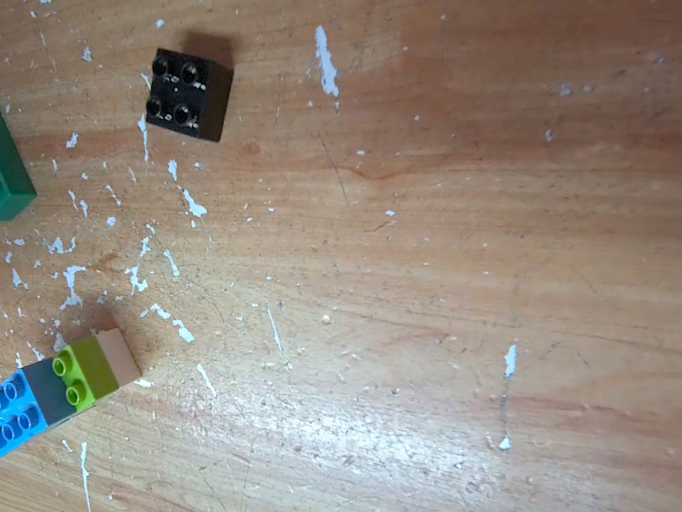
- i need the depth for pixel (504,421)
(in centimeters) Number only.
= 20.4
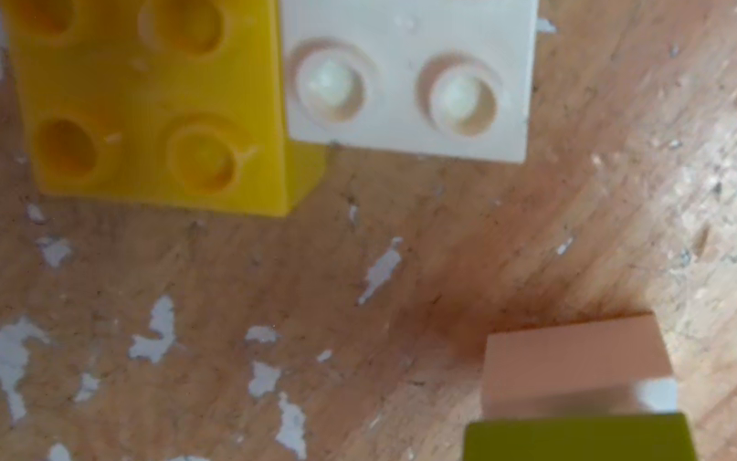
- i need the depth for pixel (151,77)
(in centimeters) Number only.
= 9.1
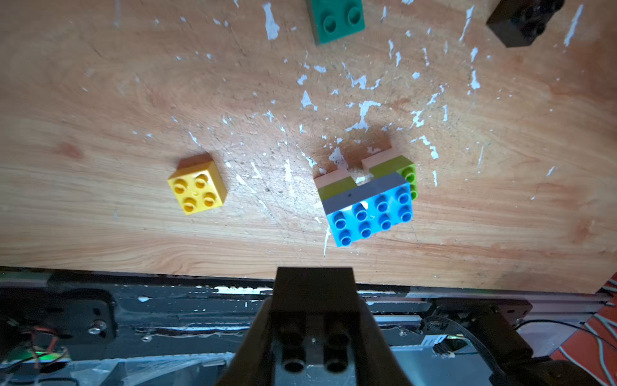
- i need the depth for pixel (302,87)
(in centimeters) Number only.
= 17.0
